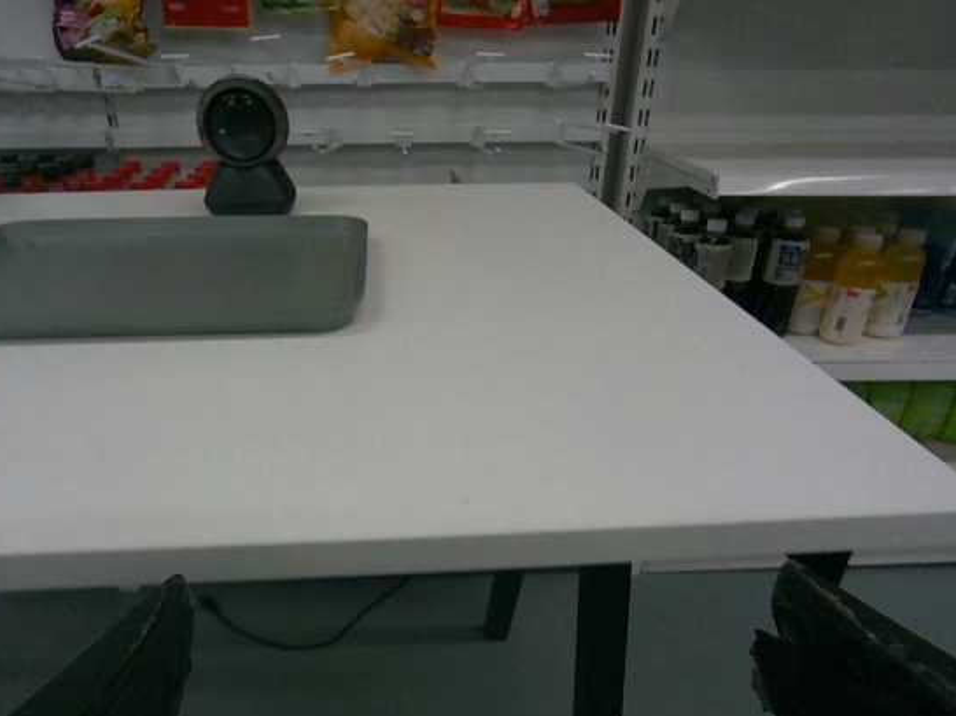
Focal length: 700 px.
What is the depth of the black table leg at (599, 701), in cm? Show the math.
True span ≈ 4.1 cm
Edge pixels: (572, 700), (623, 703)
Span in pixels = √((623 − 572)² + (703 − 700)²) = 51 px
Distance from the camera = focal length × true span / span in pixels = 700 × 4.1 / 51 = 56.3 cm
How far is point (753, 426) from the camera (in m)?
0.365
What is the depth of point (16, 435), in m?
0.362
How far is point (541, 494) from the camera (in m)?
0.315
